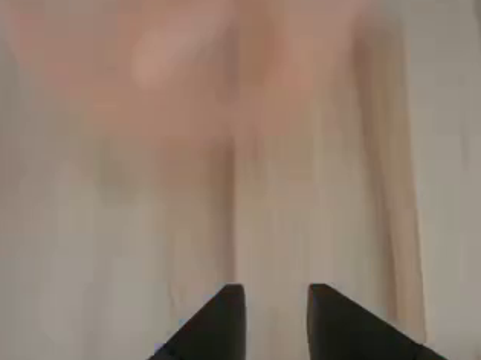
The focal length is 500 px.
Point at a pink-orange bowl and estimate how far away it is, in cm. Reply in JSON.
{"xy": [196, 32], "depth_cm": 29.6}
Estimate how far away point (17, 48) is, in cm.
30.0
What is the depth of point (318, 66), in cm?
28.7
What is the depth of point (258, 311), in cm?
25.2
